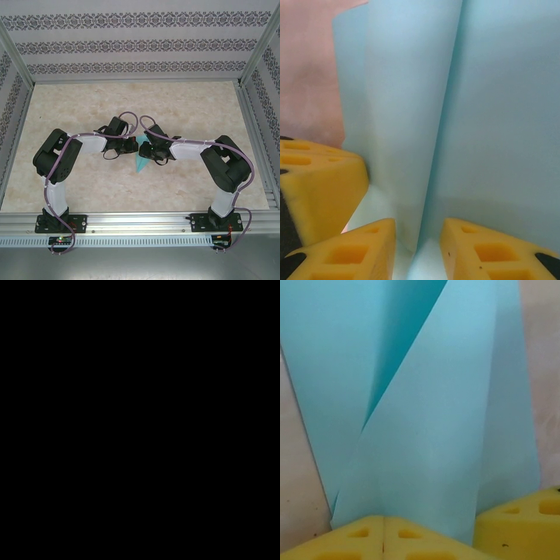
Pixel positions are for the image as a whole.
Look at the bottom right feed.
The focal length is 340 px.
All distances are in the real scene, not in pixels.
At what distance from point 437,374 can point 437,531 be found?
0.043 metres

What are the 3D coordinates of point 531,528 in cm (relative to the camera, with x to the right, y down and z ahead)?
(3.2, 3.2, 10.4)

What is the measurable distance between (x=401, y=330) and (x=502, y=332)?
46mm

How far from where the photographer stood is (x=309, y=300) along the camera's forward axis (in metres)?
0.073

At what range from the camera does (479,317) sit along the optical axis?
87 mm

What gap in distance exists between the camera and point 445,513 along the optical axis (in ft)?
0.311

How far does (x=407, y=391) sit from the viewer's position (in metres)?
0.084

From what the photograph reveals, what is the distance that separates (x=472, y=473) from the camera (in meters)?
0.098

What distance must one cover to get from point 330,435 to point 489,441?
0.064m

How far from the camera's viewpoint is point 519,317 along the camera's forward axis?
12.9 centimetres

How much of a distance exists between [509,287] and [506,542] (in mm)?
86

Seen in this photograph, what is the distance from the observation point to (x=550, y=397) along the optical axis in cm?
15.3

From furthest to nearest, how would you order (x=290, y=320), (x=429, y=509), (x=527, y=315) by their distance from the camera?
(x=527, y=315) > (x=429, y=509) > (x=290, y=320)

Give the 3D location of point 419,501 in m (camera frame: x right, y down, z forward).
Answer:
(0.000, 0.021, 0.089)

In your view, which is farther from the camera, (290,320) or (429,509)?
(429,509)

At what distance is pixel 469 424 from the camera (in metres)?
0.093

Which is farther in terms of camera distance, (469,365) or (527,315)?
(527,315)
